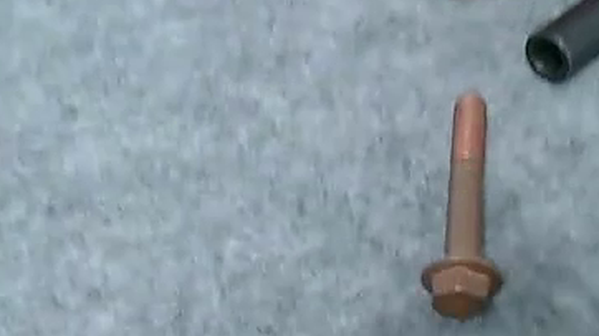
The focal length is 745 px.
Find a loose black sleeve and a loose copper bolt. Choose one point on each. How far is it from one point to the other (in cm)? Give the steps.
Loose black sleeve: at (581, 32), depth ≈ 22.9 cm
Loose copper bolt: at (464, 209), depth ≈ 20.4 cm
Gap across the image ≈ 6.8 cm
Depth gap = 22.9 - 20.4 = 2.5 cm
Straight-line distance = sqrt(gap across the image^2 + depth gap^2) = sqrt(6.8^2 + 2.5^2) = 7.2 cm
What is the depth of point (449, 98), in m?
0.239
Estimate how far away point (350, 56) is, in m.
0.251
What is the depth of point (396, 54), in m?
0.250
